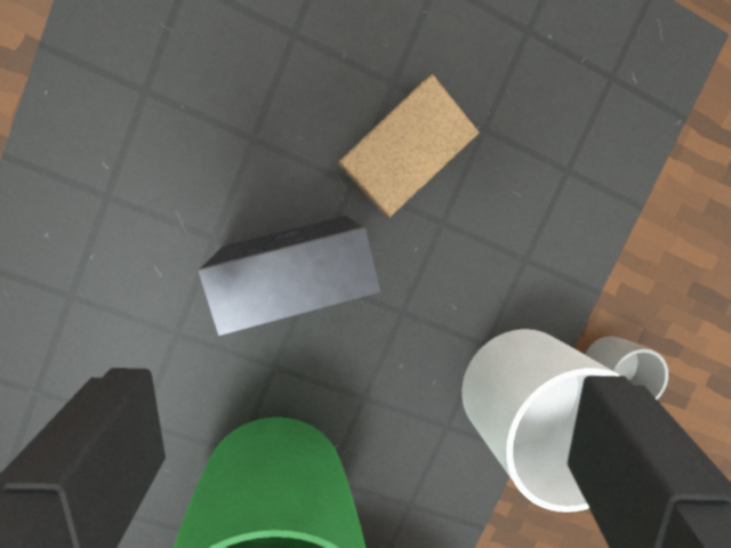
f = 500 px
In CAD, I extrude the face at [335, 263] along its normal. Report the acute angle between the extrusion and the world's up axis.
~0°
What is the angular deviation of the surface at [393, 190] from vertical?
~90°
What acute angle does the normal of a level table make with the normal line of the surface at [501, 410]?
~89°
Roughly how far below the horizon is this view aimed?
~76°
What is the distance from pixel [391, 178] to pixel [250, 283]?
~8.3 cm
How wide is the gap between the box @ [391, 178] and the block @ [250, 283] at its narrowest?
~1.3 cm
